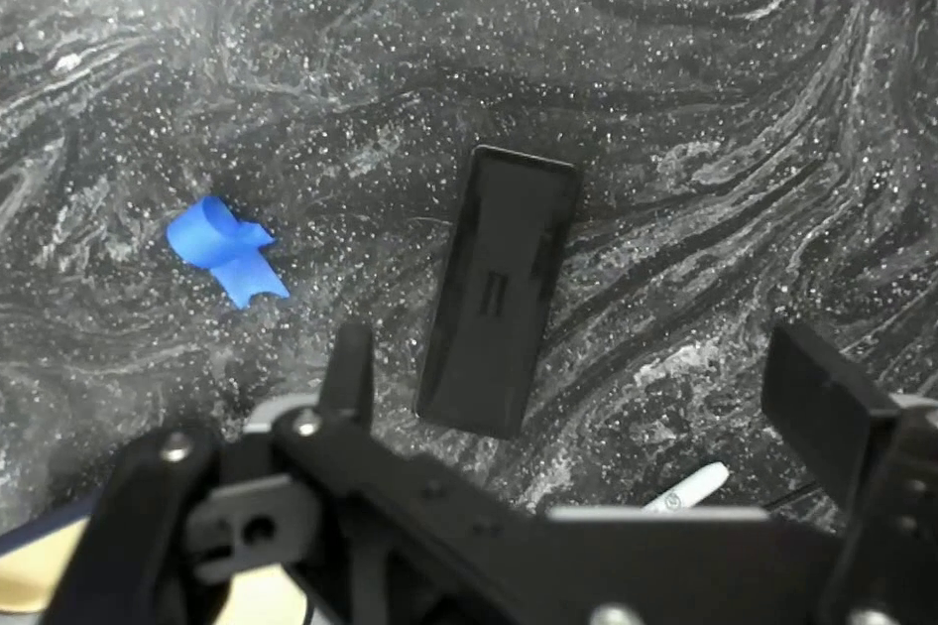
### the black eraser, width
5.0 cm

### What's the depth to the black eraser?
32.7 cm

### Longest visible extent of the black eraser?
13.1 cm

